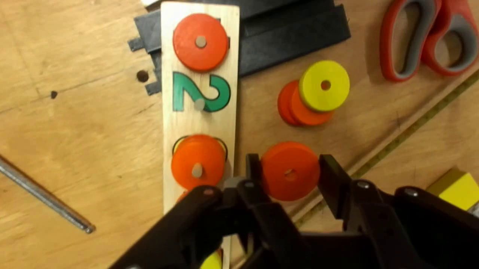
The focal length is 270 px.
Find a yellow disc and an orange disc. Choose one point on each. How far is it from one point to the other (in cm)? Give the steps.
Yellow disc: at (325, 79), depth: about 19.8 cm
Orange disc: at (200, 37), depth: about 17.9 cm
Difference in the image plane: about 9.0 cm
Depth difference = 19.8 - 17.9 = 1.9 cm
Total distance = sqrt(difference in the image plane^2 + depth difference^2) = sqrt(9.0^2 + 1.9^2) = 9.2 cm
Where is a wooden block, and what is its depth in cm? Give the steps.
Location: (188, 120)
Opposite edges: (162, 107), (236, 107)
Size in the image = 236 - 162 = 74 px
Real size: about 5.3 cm
Distance from the camera = focal length * real size / size in the image = 270 * 5.3 / 74 = 19.3 cm
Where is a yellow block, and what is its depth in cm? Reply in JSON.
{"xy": [454, 188], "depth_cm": 23.5}
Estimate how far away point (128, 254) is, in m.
0.084
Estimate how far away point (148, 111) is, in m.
0.222
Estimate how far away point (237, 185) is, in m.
0.127
